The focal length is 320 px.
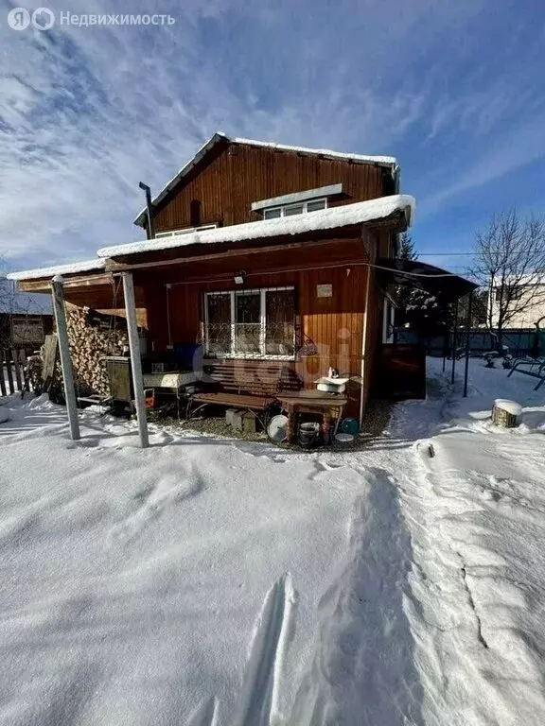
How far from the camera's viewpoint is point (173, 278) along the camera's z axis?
7.14 metres

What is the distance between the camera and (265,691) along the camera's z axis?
150cm

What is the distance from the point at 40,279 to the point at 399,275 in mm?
8282

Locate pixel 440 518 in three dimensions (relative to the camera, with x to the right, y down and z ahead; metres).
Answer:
(1.49, 1.38, 2.83)

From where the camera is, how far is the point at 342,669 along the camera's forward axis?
160 cm

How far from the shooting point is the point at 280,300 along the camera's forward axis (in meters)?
6.28

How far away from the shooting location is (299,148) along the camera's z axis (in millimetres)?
8320

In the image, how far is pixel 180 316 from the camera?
286 inches

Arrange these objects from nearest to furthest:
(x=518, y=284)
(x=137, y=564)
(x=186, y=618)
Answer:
1. (x=186, y=618)
2. (x=137, y=564)
3. (x=518, y=284)

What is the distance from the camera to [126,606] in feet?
6.28

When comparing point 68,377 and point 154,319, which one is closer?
point 68,377

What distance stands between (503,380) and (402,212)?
306 inches

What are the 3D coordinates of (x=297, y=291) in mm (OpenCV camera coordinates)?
(471, -1341, 5984)

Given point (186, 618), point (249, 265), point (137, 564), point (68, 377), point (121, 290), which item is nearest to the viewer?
point (186, 618)

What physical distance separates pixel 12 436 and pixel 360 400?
560 cm

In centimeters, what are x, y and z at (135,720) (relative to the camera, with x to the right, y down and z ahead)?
(-57, 150, 133)

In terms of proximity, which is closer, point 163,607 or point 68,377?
point 163,607

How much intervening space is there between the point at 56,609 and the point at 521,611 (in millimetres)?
2705

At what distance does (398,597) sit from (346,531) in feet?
1.90

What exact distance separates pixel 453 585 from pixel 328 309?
4.37 m

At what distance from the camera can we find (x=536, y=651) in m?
1.60

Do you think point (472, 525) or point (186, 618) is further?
point (472, 525)

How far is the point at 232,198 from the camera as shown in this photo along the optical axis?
30.9 feet
